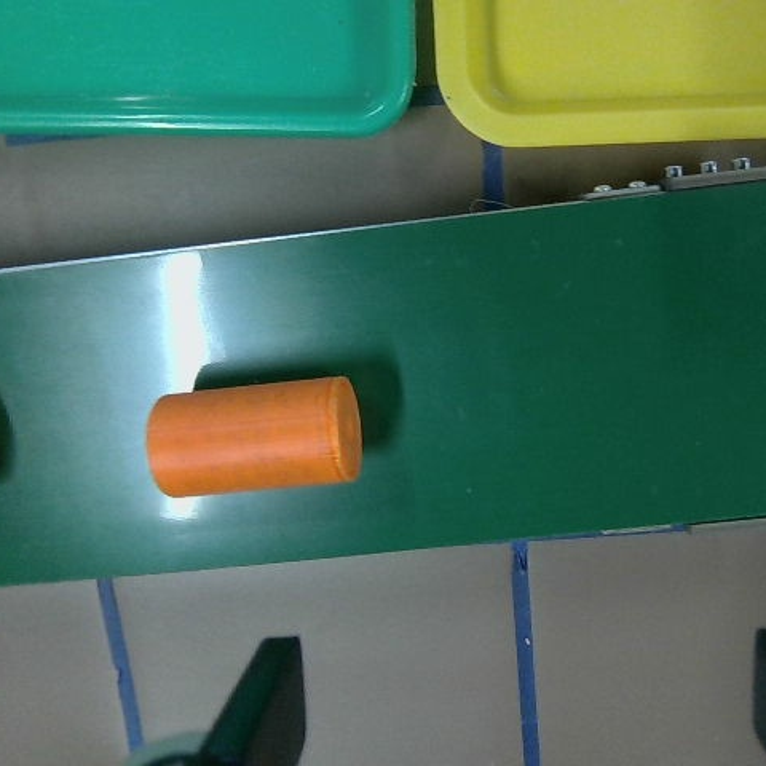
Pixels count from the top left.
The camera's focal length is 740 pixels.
aligned with the cylinder @ <272, 434> within 2 in? (Y/N)
N
Tell me the distance between the camera and the cylinder @ <272, 434>. Use inches.
12 in
